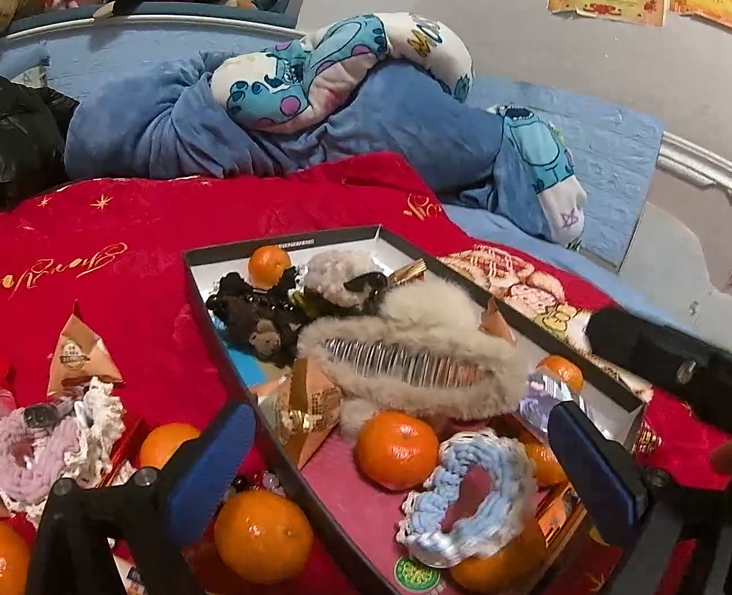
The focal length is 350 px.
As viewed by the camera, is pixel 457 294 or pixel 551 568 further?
pixel 457 294

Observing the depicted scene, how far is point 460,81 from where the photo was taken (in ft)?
2.153

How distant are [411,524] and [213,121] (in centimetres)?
64.4

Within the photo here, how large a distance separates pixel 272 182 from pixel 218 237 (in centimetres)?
21.7

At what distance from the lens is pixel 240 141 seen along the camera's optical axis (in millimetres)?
567

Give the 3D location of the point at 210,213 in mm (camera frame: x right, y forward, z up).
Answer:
(-203, 411, 108)

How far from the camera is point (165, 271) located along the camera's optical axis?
0.297 meters

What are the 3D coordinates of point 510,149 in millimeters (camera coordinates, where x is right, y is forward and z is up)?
(301, 650, 319)

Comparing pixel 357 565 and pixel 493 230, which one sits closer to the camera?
pixel 357 565

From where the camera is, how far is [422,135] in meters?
0.584

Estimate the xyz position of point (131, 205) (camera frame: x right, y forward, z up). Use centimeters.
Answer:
(-32.9, 39.3, 12.6)

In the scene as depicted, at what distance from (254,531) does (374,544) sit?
56 mm

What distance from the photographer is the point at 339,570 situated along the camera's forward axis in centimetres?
11.5

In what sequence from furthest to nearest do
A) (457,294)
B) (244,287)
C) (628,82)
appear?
(628,82), (244,287), (457,294)

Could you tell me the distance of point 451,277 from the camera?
312 mm

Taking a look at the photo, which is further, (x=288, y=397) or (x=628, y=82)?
(x=628, y=82)

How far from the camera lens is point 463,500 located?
126 millimetres

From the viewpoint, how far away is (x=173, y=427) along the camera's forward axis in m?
0.140

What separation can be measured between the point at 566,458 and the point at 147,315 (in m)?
0.284

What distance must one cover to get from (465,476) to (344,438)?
0.067 metres

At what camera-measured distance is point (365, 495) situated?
149 millimetres

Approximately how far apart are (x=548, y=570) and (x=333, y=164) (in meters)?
0.638

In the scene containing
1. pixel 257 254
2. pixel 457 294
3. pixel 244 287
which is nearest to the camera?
pixel 457 294
